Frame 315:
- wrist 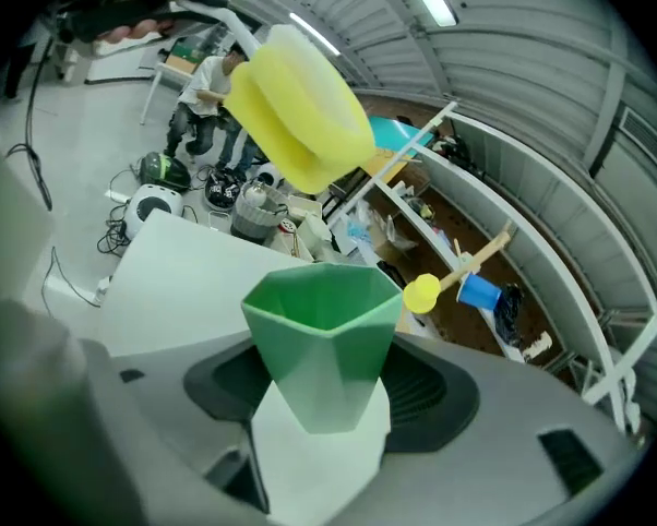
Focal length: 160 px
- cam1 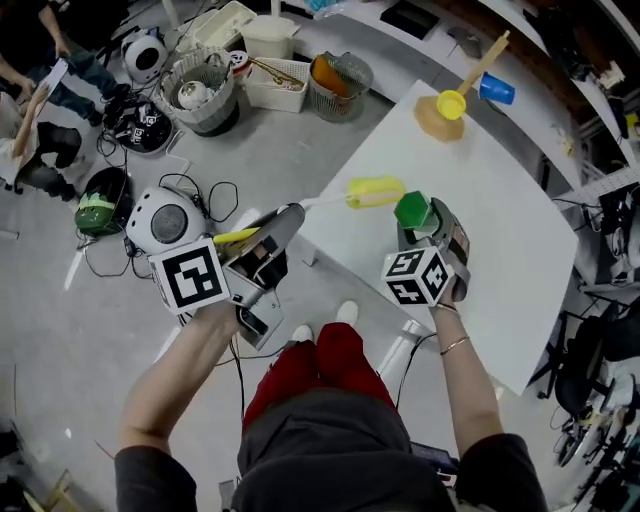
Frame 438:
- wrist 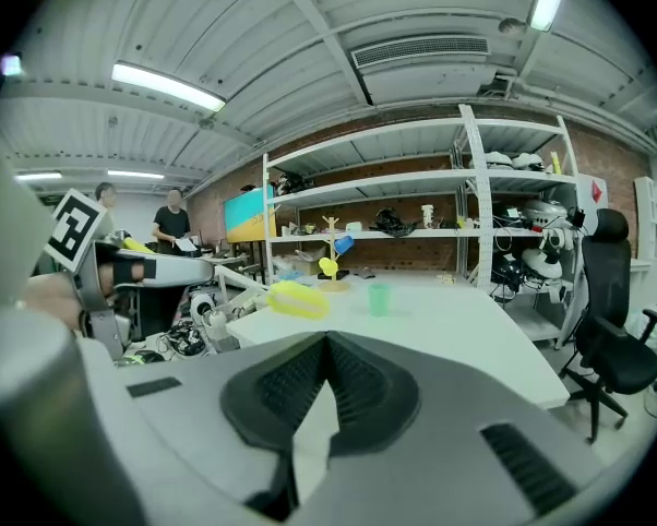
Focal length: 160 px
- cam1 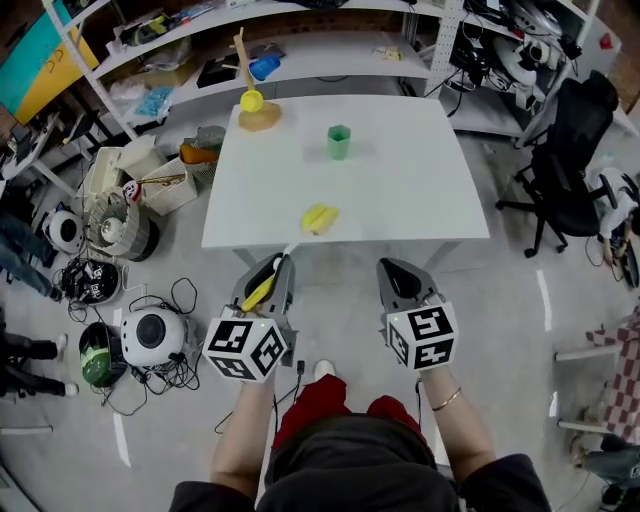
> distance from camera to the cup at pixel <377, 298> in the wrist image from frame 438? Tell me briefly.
Roughly 47.1 cm from the viewpoint.
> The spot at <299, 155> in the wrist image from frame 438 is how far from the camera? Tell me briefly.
Looks like 141.6 cm.
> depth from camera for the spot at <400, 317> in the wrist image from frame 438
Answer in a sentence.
It's about 46.2 cm away.
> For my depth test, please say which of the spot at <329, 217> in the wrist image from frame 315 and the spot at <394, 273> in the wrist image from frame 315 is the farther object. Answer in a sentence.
It's the spot at <329, 217> in the wrist image from frame 315.
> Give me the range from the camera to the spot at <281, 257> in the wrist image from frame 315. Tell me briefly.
28.2 cm or so.
